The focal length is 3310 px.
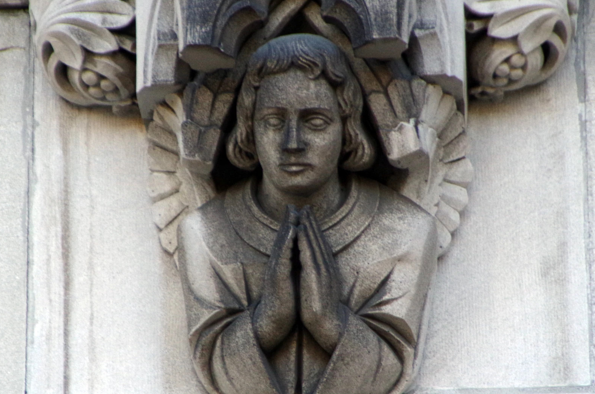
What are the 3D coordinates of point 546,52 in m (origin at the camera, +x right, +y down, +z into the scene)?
(0.60, -0.35, 8.01)

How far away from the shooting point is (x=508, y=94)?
8122 mm

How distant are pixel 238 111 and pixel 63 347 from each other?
2.34 feet

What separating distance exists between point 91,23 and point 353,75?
692 mm

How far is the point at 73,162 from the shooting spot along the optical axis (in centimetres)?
811

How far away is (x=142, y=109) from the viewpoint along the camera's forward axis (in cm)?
797

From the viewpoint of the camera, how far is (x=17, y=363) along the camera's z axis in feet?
25.7

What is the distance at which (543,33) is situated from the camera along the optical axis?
7.90 metres

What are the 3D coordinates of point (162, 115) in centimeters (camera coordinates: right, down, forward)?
(-33, -20, 798)

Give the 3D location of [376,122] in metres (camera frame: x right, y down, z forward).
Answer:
(0.18, -0.17, 7.70)

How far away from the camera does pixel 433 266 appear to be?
7.70 m

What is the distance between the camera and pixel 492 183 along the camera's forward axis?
7976mm

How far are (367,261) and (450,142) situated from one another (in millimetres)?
527

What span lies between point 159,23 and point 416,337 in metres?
0.96

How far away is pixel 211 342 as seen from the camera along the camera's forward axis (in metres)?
7.52

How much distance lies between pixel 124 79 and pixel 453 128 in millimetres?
806

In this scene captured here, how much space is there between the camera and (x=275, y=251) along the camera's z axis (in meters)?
7.28

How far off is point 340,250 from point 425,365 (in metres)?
0.36
